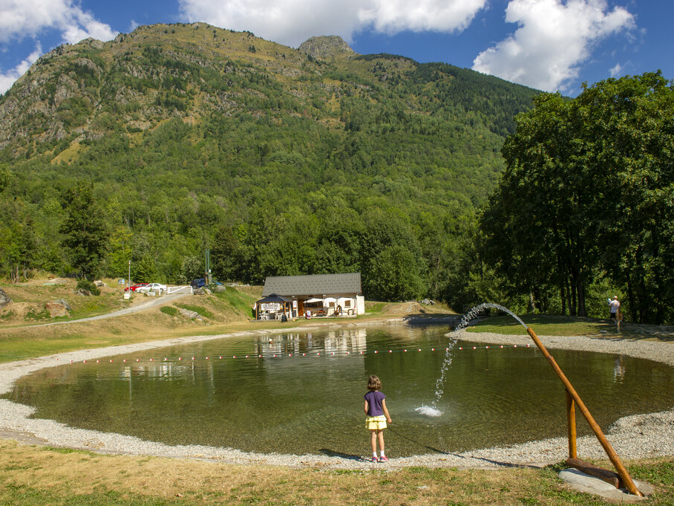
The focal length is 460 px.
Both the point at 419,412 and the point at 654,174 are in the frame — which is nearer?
the point at 419,412

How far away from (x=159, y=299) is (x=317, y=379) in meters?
47.0

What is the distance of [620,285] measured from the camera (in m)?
35.5

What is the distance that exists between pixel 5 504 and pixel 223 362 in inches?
788

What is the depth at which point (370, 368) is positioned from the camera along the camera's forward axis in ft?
75.4

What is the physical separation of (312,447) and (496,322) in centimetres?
3227

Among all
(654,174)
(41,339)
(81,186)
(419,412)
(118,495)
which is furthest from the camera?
(81,186)

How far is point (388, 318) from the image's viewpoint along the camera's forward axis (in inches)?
2345

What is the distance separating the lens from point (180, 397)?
1778 cm

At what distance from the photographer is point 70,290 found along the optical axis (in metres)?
52.9

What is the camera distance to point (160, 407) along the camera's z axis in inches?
638

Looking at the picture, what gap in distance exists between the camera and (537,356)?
2488 centimetres

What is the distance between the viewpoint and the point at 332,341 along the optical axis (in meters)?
37.6

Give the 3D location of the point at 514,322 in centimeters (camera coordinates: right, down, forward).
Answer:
(1469, 580, 3805)

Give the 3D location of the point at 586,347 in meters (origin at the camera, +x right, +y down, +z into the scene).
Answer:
(14.53, 5.49, 26.61)

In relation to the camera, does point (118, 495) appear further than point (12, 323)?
No

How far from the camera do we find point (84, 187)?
61.3 metres

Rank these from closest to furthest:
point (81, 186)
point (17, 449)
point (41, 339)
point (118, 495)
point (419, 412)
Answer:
point (118, 495) → point (17, 449) → point (419, 412) → point (41, 339) → point (81, 186)

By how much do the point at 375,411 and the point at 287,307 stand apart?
55.7 meters

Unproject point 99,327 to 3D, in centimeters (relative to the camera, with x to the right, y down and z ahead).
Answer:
(-2112, 663, 4157)

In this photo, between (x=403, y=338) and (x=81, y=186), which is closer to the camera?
(x=403, y=338)

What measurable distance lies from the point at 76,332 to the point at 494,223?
3777 centimetres

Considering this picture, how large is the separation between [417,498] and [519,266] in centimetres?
3606
